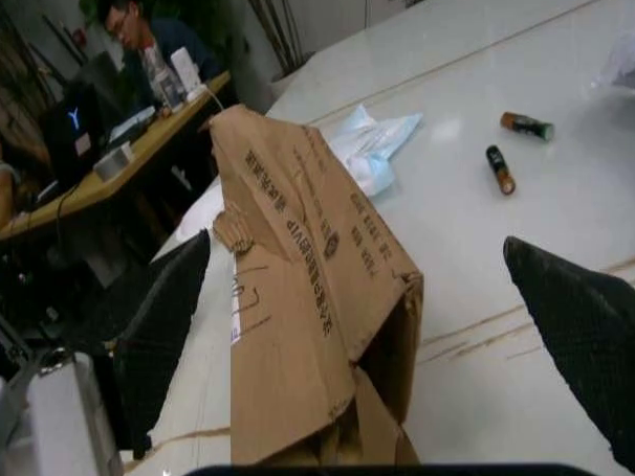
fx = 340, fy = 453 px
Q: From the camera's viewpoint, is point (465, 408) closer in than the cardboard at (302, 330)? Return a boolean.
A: true
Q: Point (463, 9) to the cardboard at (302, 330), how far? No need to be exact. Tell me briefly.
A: roughly 521 mm
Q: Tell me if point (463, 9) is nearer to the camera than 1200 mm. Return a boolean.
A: true
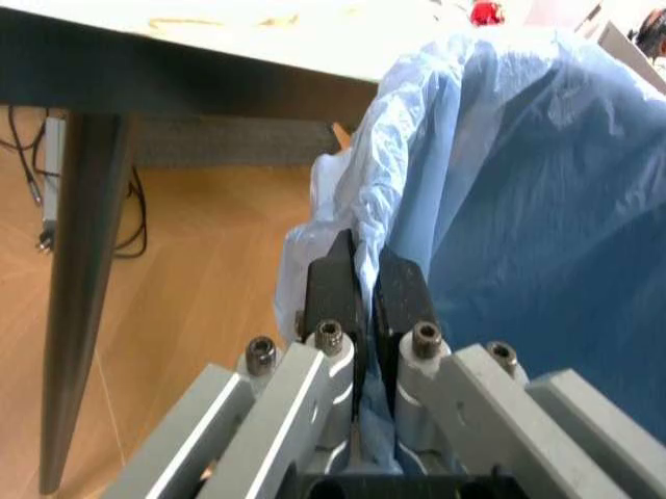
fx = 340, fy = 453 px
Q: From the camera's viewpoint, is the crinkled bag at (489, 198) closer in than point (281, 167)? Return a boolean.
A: true
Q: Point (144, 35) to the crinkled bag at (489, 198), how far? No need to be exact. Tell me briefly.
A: roughly 185 mm
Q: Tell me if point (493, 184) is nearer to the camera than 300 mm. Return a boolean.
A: true
